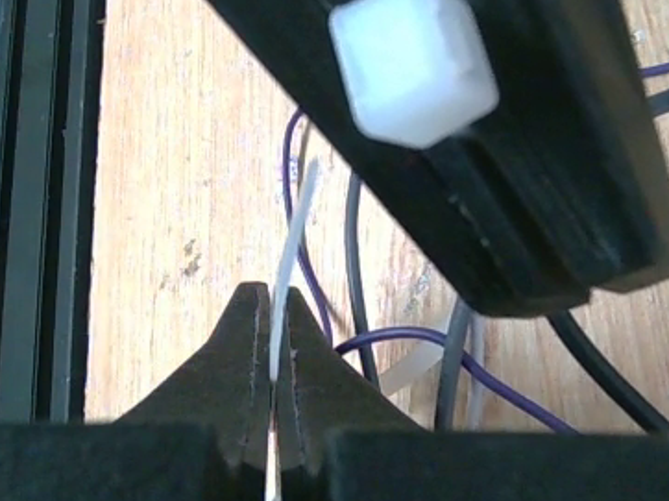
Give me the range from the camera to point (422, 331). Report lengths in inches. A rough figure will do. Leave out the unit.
6
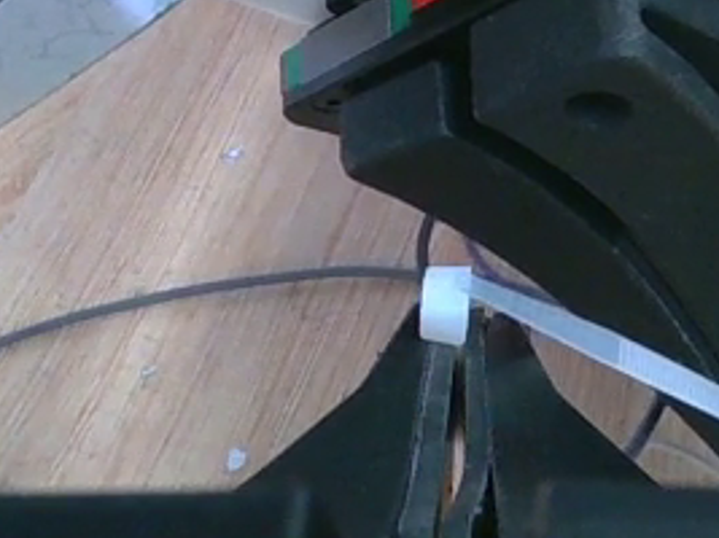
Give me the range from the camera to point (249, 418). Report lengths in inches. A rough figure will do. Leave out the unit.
10
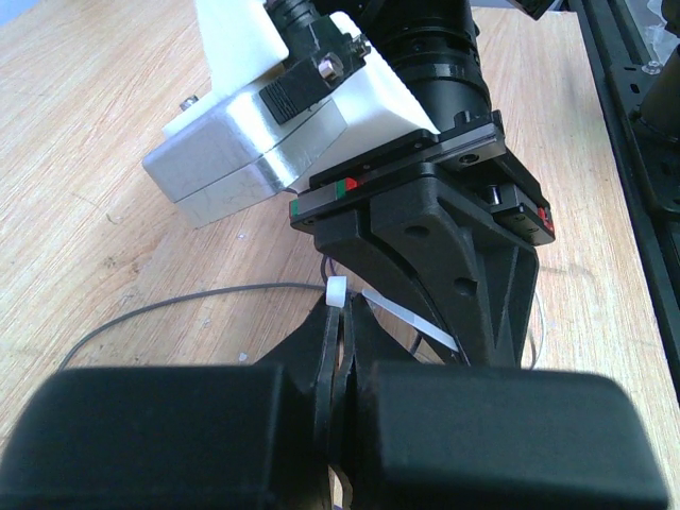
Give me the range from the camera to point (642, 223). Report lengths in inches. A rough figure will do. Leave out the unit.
11
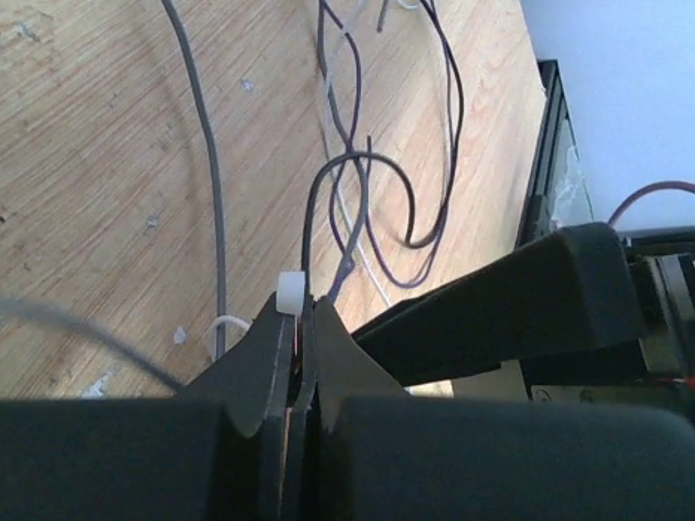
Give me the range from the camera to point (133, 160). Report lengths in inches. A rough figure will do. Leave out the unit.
6
